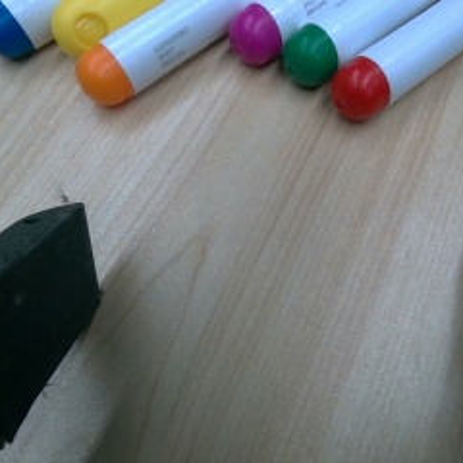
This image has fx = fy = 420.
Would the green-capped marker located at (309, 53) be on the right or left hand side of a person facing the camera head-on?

left

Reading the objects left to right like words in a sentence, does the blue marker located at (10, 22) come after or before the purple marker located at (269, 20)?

before

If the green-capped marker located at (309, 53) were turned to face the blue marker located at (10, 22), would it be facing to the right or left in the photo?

left

